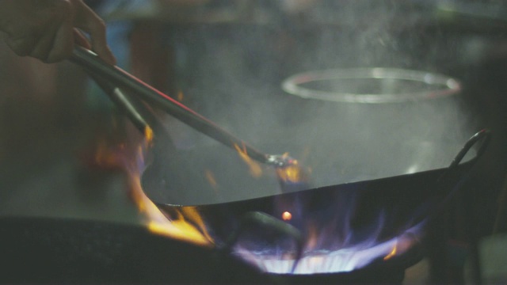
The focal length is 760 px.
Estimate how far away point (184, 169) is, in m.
1.013
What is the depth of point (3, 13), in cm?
87.8
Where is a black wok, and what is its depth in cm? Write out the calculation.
Pixel: (307, 207)
Opposite edges: (146, 172), (421, 226)
Size in pixels = √((421 − 146)² + (226 − 172)²) = 280 px
Physical size ≈ 31.0 cm
Distance from the camera = focal length × physical size ÷ size in pixels = 760 × 31.0 ÷ 280 = 84.1 cm
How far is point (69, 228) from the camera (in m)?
1.005
